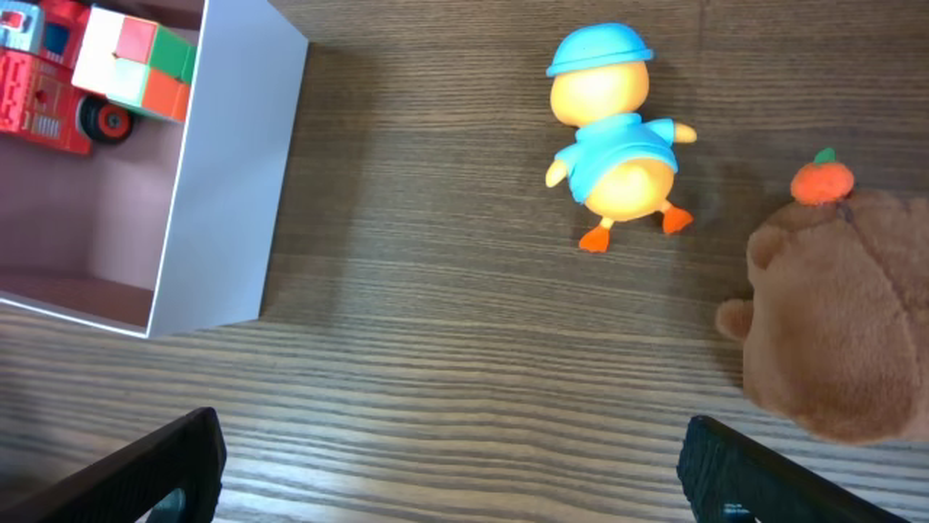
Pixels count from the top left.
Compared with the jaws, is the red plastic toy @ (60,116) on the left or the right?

left

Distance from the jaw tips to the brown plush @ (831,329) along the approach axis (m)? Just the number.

0.093

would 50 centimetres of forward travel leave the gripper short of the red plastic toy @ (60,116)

Nope

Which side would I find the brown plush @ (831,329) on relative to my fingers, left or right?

right

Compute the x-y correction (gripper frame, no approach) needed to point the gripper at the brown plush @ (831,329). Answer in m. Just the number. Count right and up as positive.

0.153, -0.035

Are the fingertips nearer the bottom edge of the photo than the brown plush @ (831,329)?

Yep

